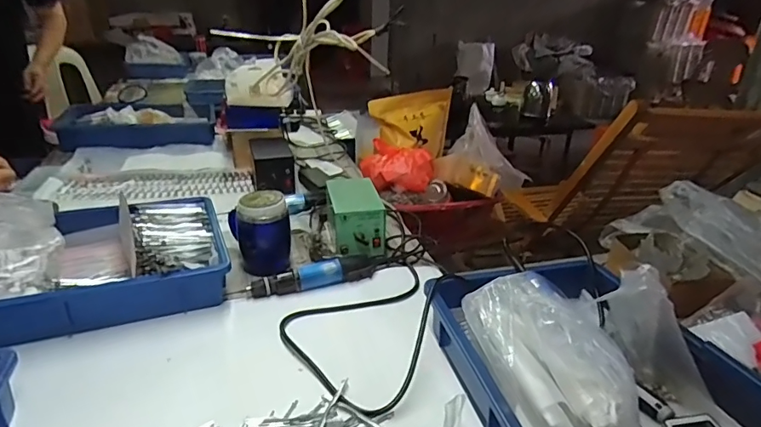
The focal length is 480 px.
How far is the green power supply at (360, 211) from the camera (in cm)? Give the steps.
Edge pixels: (356, 178), (356, 255)
Physical size across the view ~ 14.4 cm
Size in the image = 255 - 178 = 77 px
Distance = focal length * physical size / size in the image = 480 * 14.4 / 77 = 89.8 cm
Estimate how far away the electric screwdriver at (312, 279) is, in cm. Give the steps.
Edge pixels: (225, 295), (398, 259)
Physical size across the view ~ 28.4 cm
Size in the image = sqrt((398 - 225)**2 + (295 - 259)**2) = 177 px
Distance = focal length * physical size / size in the image = 480 * 28.4 / 177 = 77.0 cm
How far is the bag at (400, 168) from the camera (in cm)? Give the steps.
Edge pixels: (359, 165), (433, 165)
Physical size across the view ~ 17.7 cm
Size in the image = 433 - 359 = 74 px
Distance = focal length * physical size / size in the image = 480 * 17.7 / 74 = 114.8 cm
